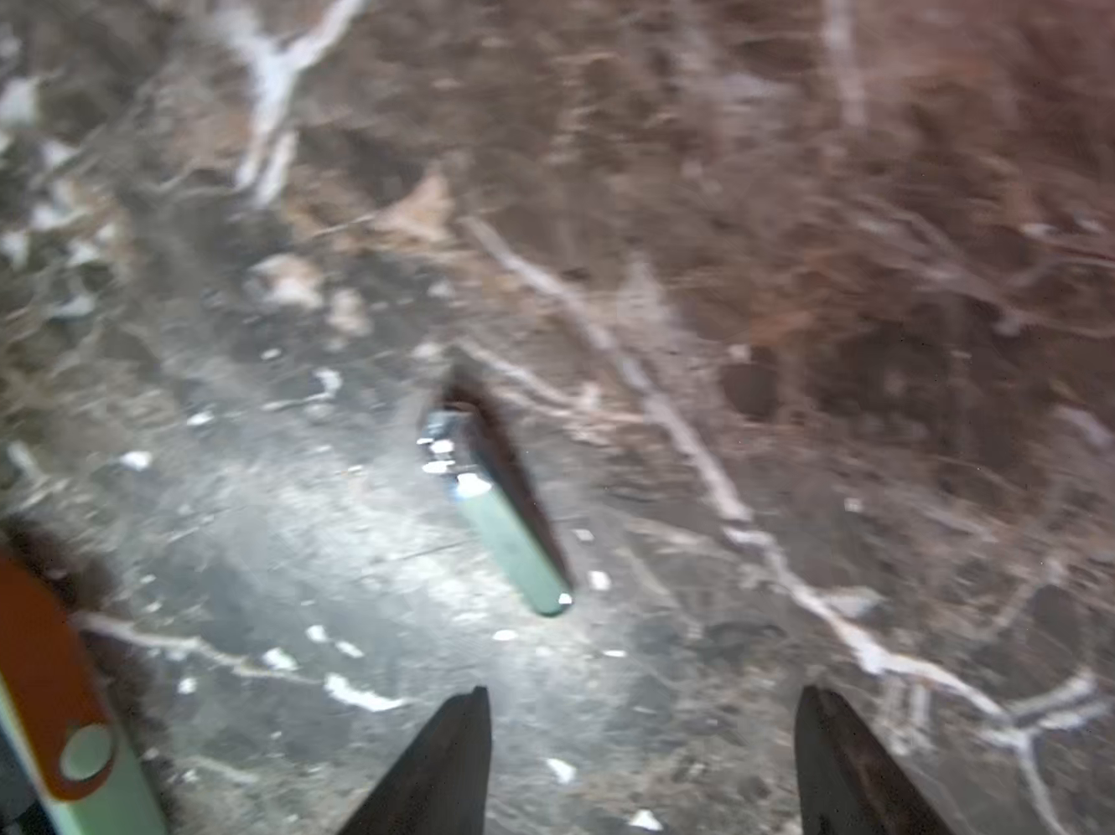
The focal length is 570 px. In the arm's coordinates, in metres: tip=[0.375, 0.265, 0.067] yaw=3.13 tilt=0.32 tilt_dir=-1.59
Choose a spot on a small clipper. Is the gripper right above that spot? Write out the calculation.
Small clipper: at (467, 458)
Going straight down, the gripper lands at: (638, 582)
Offset right in the image ≈ -0.040 m
Offset up in the image ≈ 0.033 m
Image right, in the arm's axes = (cos(yaw), sin(yaw)) = (cos(3.13), sin(3.13)) = (-1.000, 0.012)
Image up, in the arm's axes = (-sin(yaw), cos(yaw)) = (-0.012, -1.000)
Move = offset right × image right + offset up × image up = -0.040 × (-1.000, 0.012) + 0.033 × (-0.012, -1.000) = (0.040, -0.033) m
Target = tip + move = (0.375, 0.265) + (0.040, -0.033) = (0.415, 0.232) m
Length of the move = √(0.040² + (-0.033)²) = 0.052 m
Lined up (within 0.02 m)? 0.052 ≥ 0.02, so no
